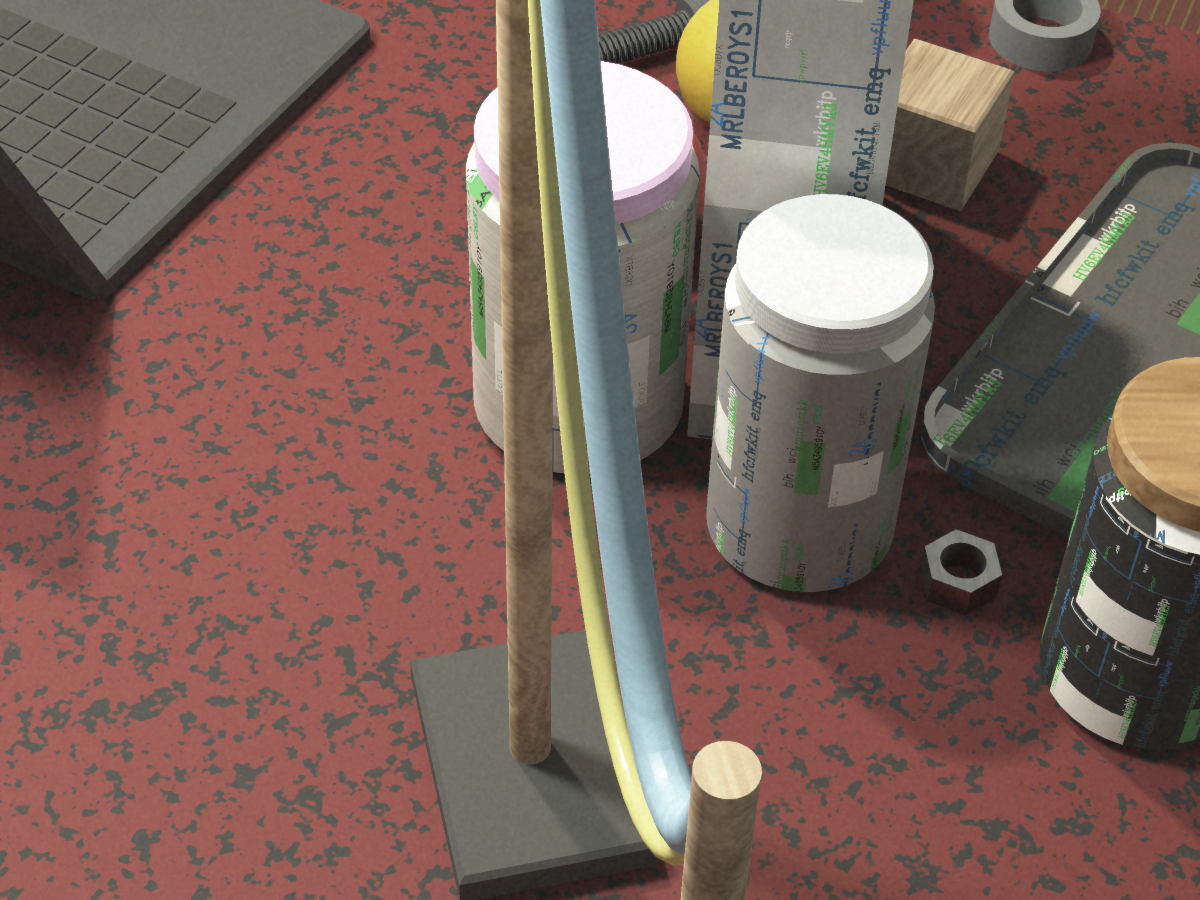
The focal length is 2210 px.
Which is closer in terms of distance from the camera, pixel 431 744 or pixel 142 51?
pixel 431 744

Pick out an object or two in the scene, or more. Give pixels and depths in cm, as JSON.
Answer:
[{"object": "nut", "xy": [965, 557], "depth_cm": 81.5}, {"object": "block", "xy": [946, 123], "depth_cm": 92.0}]

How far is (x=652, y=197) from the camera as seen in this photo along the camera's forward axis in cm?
75.0

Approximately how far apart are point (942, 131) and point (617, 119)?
209 millimetres

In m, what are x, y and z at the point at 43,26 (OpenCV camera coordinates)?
(-0.252, -0.192, 1.003)

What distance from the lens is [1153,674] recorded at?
729 millimetres

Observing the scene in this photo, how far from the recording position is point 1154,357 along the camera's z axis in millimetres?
890

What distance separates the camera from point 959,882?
28.71 inches

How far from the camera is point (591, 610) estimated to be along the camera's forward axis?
1.825ft

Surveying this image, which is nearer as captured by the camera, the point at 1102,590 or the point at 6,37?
the point at 1102,590

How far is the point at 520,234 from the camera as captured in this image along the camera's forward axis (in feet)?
1.843

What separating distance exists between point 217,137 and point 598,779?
367mm

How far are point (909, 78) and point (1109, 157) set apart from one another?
105 mm

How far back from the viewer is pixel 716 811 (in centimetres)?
42.7

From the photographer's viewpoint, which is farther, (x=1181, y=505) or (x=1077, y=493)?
(x=1077, y=493)

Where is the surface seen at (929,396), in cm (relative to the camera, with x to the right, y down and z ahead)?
(13.1, -2.1, 87.7)

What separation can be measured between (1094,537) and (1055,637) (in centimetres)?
6.1

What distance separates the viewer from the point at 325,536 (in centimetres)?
82.3
